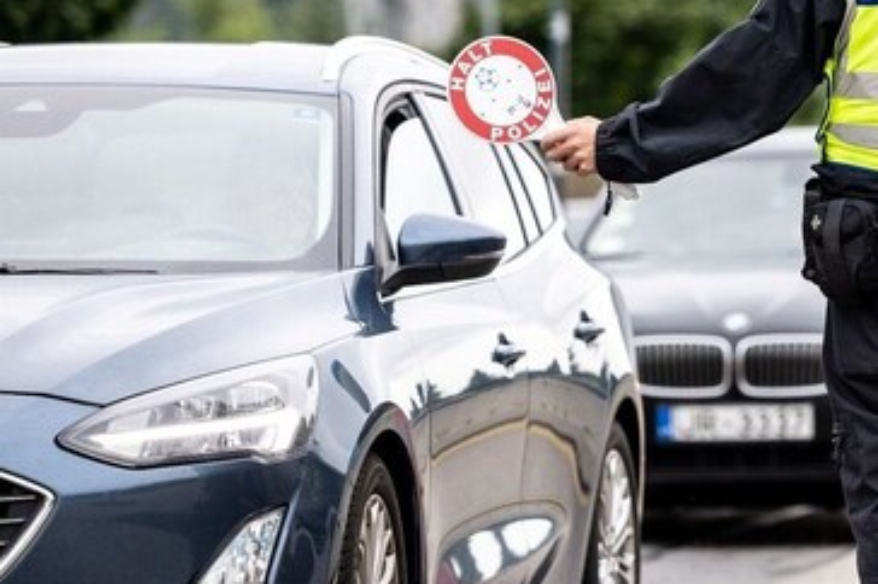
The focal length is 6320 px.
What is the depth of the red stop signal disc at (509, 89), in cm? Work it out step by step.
Endpoints: (447, 89), (557, 89)
Actual size ≈ 23.1 cm
Size in pixels = 557 − 447 = 110 px
Distance = focal length × actual size ÷ size in pixels = 6320 × 23.1 ÷ 110 = 1327.2 cm
